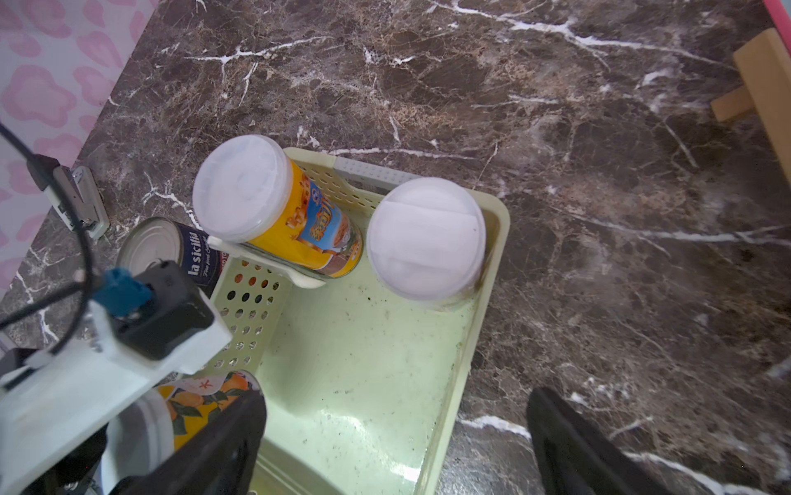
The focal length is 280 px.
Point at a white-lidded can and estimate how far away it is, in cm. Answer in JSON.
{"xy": [427, 227], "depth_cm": 15.2}
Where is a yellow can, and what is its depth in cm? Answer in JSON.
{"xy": [259, 203], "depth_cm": 16.5}
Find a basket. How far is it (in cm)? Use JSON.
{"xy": [358, 359], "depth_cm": 26.9}
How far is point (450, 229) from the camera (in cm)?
14.8
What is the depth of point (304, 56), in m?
0.389
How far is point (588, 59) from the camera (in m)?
0.273
